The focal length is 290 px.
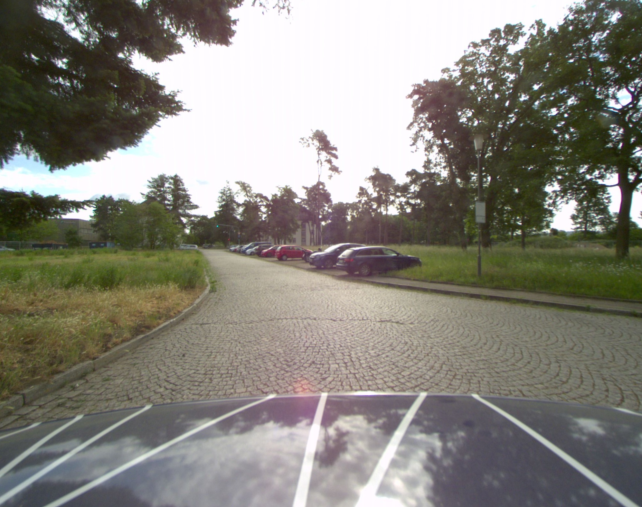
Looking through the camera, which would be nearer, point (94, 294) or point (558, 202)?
point (94, 294)

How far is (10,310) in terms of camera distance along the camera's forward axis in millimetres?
5256

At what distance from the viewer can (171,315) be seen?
21.5 feet

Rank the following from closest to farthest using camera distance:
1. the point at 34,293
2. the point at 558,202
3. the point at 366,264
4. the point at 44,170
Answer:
the point at 44,170 < the point at 34,293 < the point at 366,264 < the point at 558,202

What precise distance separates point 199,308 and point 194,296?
132 cm

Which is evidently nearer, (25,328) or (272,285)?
(25,328)

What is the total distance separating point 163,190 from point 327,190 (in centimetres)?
4256

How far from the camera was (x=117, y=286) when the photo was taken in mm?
9445

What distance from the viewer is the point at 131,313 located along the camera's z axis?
19.9 feet

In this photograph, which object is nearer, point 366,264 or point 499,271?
point 499,271

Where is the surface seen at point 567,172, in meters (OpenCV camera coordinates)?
(14.38, -4.69, 16.74)

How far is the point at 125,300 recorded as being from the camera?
7.27m

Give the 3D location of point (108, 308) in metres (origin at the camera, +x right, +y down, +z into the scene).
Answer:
(-4.45, 1.15, 6.23)

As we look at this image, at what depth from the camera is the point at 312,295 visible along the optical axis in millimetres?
9399

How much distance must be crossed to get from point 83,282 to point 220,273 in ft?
25.8

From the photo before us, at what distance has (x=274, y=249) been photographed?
35532 mm

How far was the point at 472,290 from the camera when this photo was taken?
32.7 feet

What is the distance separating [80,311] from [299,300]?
195 inches

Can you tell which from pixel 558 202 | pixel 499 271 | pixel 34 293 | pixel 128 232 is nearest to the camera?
pixel 34 293

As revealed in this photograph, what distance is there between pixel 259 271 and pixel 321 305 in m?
9.92

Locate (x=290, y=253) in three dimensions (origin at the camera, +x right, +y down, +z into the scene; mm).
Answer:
(-2945, -37, 28248)

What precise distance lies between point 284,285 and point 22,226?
7.66 m

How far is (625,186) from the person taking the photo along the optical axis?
18.5 m
